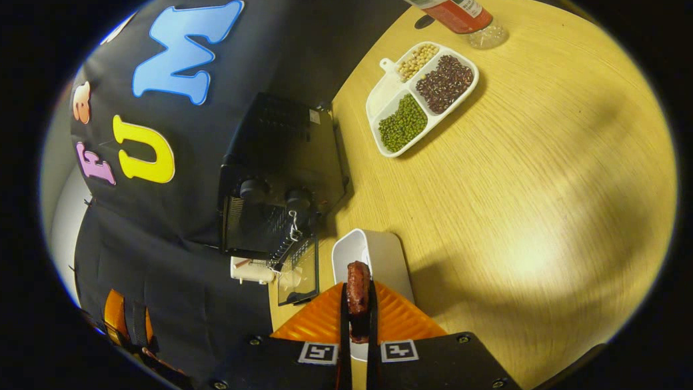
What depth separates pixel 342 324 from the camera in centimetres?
8.6

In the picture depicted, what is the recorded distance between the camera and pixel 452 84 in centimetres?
15.9

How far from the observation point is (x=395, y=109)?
0.780 ft

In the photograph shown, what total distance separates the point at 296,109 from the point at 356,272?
1.166ft

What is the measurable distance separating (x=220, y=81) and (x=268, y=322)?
1.468 metres

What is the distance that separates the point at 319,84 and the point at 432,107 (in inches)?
13.08

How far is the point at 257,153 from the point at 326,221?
17.3 cm

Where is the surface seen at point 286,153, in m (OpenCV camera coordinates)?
(-0.080, -0.063, 0.272)

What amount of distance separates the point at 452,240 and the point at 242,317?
1.430m

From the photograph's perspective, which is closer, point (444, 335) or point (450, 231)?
point (444, 335)

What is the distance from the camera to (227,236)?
1.147 ft

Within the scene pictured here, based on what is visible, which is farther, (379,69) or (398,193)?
(379,69)

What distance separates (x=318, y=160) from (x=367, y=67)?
0.240 metres

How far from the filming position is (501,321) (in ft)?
0.304

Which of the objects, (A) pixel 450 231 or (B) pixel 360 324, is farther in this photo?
(A) pixel 450 231

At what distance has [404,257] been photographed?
192 mm

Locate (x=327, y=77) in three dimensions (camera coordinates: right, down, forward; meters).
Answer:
(-0.044, -0.293, 0.403)

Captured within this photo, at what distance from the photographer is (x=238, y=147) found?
0.782 ft

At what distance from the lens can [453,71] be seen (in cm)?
15.7

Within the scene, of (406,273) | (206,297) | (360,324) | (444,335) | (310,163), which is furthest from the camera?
(206,297)

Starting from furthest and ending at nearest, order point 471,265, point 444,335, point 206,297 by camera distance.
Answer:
point 206,297, point 471,265, point 444,335

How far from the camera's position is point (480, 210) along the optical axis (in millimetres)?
135

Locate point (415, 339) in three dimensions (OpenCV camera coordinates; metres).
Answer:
(0.027, 0.067, 0.065)
